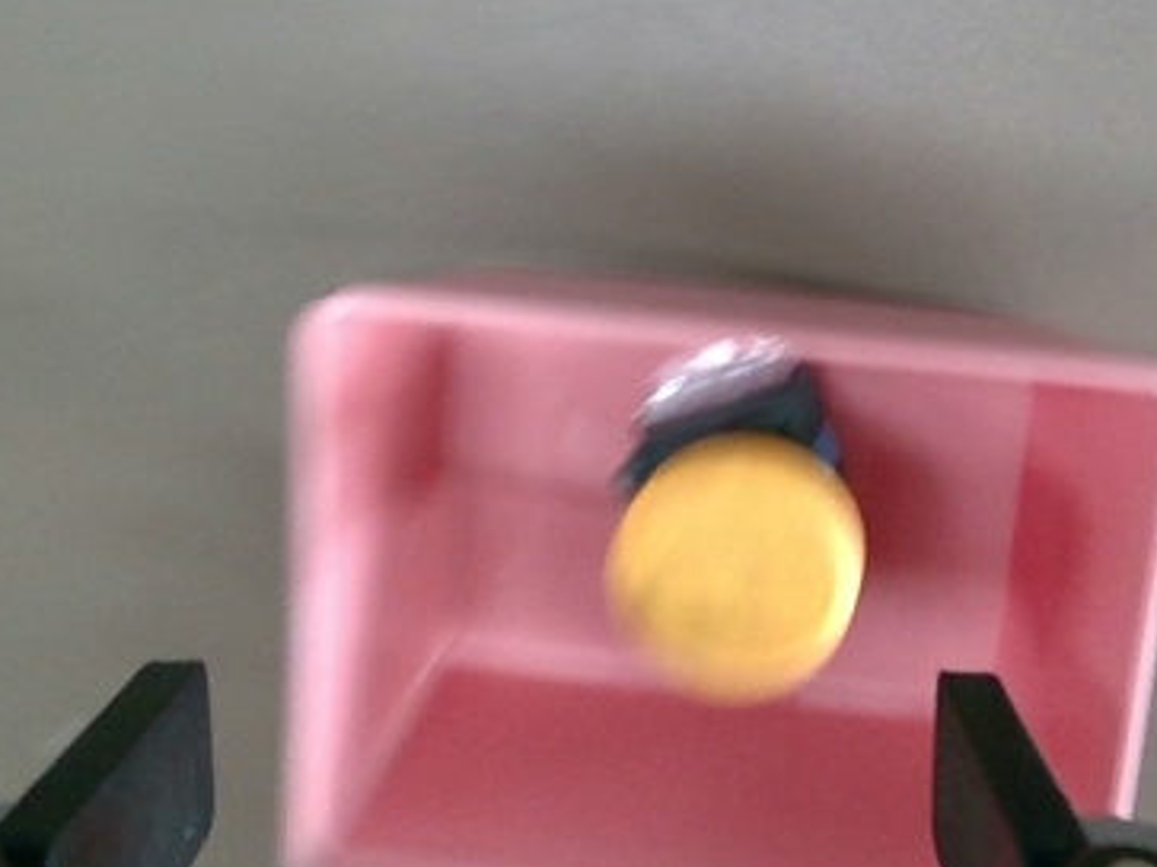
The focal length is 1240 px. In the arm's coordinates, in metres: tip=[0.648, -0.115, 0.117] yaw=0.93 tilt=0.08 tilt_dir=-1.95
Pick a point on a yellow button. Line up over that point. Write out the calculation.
Yellow button: pixel (737, 543)
Going straight down, the gripper lands at: (611, 597)
Gap right in the image ~ 0.020 m
Gap up in the image ~ 0.010 m
Image right, in the arm's axes = (cos(yaw), sin(yaw)) = (cos(0.93), sin(0.93)) = (0.598, 0.802)
Image up, in the arm's axes = (-sin(yaw), cos(yaw)) = (-0.802, 0.598)
Move = gap right * image right + gap up * image up = 0.020 * (0.598, 0.802) + 0.010 * (-0.802, 0.598) = (0.004, 0.022) m
Target = tip + move = (0.648, -0.115) + (0.004, 0.022) = (0.652, -0.093) m
Distance to move = sqrt(0.004**2 + 0.022**2) = 0.022 m
Lined up before moving (within 0.02 m)? 0.022 >= 0.02, so no
